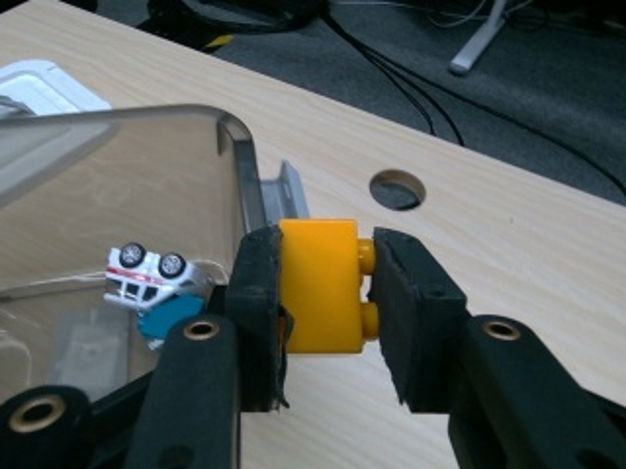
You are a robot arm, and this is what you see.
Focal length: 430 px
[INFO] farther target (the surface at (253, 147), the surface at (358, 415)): surface at (358, 415)
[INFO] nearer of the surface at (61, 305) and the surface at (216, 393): surface at (216, 393)
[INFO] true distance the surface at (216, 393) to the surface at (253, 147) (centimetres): 17.3
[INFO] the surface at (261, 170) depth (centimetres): 38.3
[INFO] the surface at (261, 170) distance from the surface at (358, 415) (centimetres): 22.0
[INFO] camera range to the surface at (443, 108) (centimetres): 148.0
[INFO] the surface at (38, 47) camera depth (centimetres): 48.0
